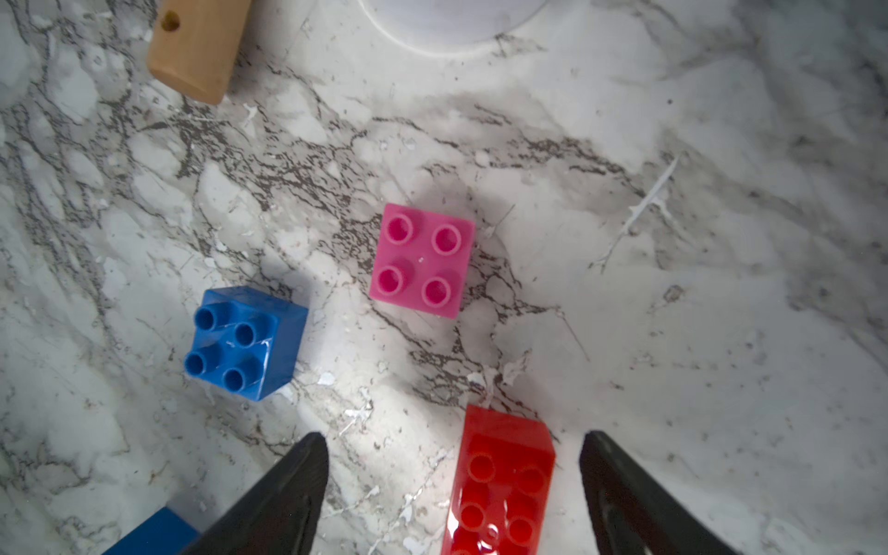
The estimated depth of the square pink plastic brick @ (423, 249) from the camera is 4.1 inches.
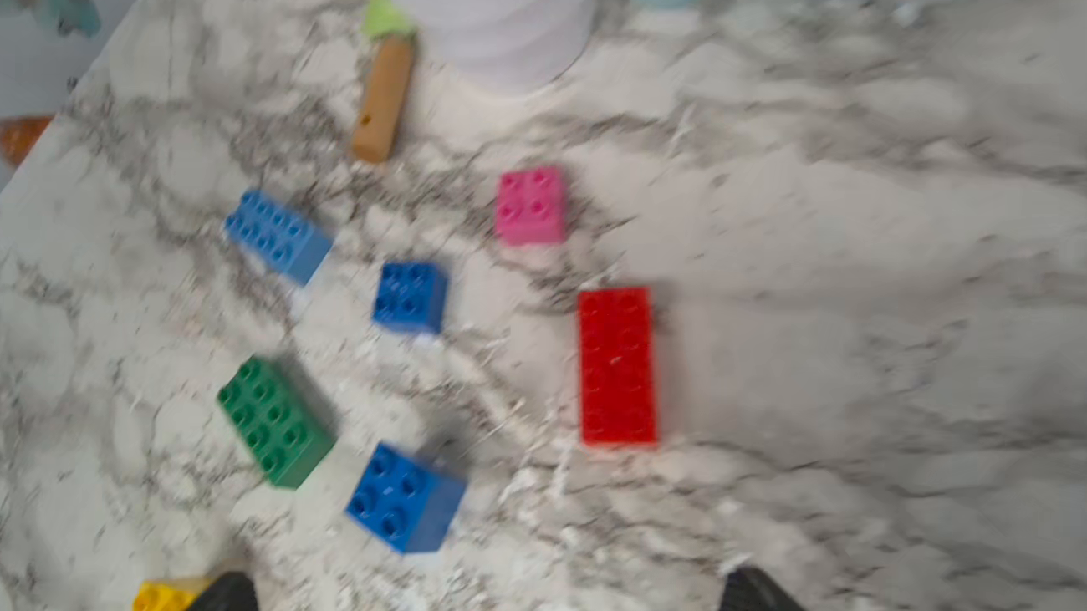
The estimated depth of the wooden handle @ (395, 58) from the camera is 13.9 inches.
